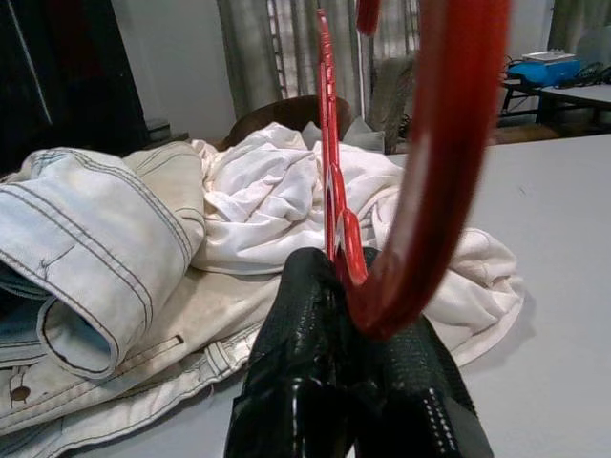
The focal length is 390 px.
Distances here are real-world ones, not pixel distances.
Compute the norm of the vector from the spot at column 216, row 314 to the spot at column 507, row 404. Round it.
about 19 centimetres
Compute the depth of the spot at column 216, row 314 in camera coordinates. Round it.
about 28 centimetres
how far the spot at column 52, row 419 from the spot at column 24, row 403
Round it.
about 2 centimetres
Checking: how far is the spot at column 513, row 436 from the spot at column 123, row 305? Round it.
about 21 centimetres
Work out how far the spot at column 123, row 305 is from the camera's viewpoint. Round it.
about 21 centimetres
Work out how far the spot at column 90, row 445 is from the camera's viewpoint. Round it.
about 24 centimetres
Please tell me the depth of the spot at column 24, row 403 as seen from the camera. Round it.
about 21 centimetres
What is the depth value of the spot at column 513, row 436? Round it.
about 19 centimetres
